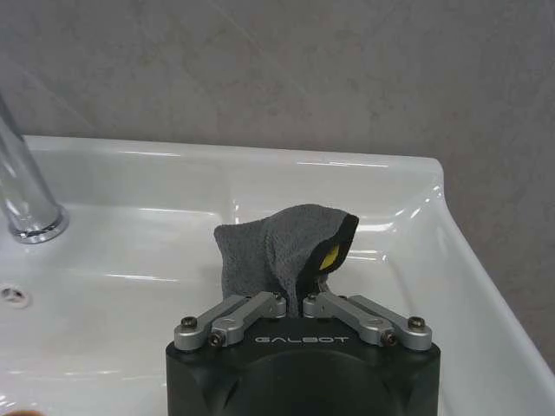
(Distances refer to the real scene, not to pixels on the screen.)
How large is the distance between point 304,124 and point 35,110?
26.0 centimetres

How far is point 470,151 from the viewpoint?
1.181 feet

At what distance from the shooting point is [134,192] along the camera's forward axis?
0.345 metres

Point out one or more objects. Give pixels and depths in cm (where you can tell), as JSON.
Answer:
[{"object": "white ceramic washbasin", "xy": [129, 251], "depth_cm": 31.8}, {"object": "small dark grey folded towel", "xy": [277, 248]}]

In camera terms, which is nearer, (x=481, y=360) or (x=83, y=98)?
(x=481, y=360)

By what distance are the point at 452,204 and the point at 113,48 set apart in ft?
1.295

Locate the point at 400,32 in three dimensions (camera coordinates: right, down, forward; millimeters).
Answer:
(109, -153, 287)

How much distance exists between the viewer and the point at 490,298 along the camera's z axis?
0.817 ft

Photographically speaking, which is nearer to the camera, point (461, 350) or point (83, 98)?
point (461, 350)

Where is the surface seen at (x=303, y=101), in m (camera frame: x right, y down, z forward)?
(0.029, -0.104, 0.323)

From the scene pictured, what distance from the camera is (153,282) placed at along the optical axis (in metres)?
0.298

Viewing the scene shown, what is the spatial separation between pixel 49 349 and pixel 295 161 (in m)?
0.278

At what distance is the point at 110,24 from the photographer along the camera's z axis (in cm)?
27.8

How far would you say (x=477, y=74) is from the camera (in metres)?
0.310

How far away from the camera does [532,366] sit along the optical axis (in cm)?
20.9

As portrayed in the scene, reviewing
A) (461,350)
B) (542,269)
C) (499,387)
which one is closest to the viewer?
(499,387)

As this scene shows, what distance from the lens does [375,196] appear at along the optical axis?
34.2 cm

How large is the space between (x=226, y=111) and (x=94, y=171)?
144 mm
